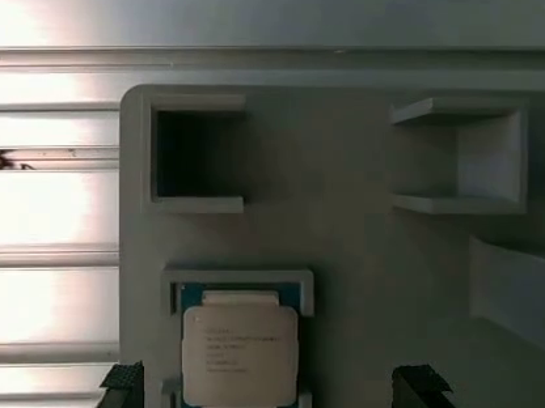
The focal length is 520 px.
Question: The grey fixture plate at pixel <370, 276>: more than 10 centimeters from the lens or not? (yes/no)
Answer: yes

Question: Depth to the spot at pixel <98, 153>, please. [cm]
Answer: Roughly 20.7 centimeters.

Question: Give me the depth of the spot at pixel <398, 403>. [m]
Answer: It's about 0.134 meters away.

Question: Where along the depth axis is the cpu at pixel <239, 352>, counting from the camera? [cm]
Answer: About 19.5 centimeters from the camera.

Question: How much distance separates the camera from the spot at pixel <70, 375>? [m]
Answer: 0.212 meters from the camera.

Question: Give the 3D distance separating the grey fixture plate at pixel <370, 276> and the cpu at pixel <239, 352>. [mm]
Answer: Straight line: 60 millimeters.

